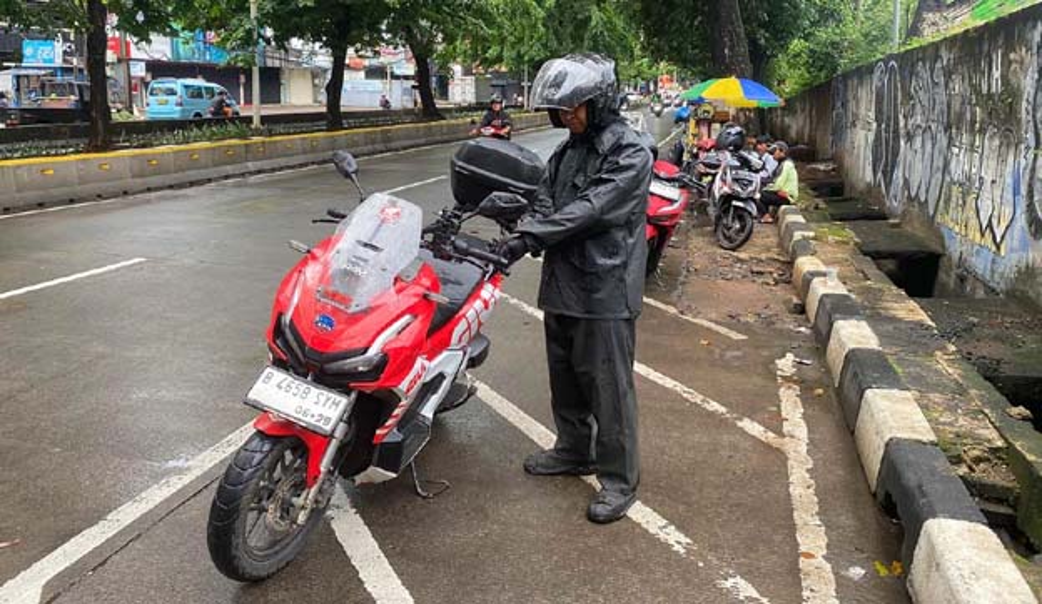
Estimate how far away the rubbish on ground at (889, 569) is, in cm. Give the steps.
Edges: (873, 568), (903, 569)
Actual span ≈ 11.5 cm
Span in the image = sqrt((903 - 873)^2 + (569 - 568)^2) = 30 px
Focal length ≈ 910 px
Distance = focal length * actual span / span in the image = 910 * 11.5 / 30 = 348.8 cm
